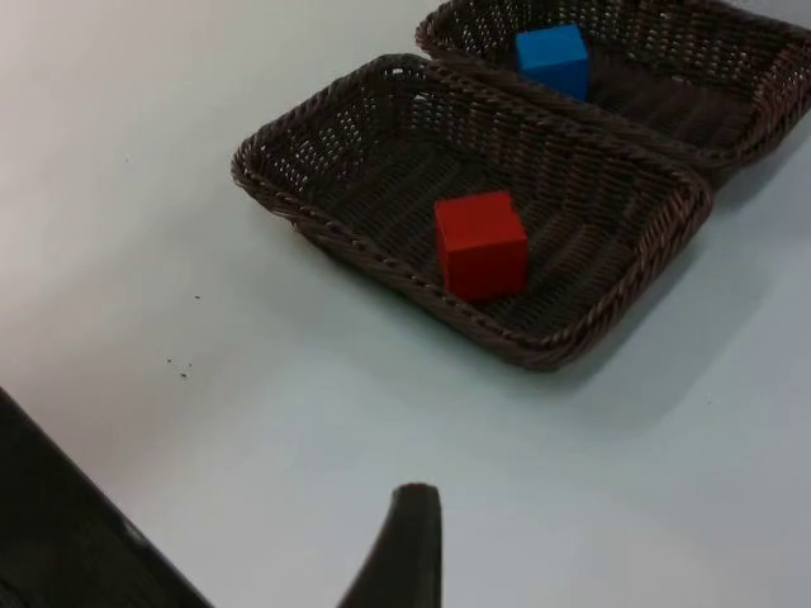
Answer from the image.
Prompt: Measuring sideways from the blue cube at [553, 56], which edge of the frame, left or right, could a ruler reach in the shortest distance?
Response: Right.

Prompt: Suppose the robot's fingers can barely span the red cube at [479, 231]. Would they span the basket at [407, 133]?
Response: No.

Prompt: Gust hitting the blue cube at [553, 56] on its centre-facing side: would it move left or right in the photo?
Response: Right.

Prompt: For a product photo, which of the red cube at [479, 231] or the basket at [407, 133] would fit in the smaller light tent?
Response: The red cube.

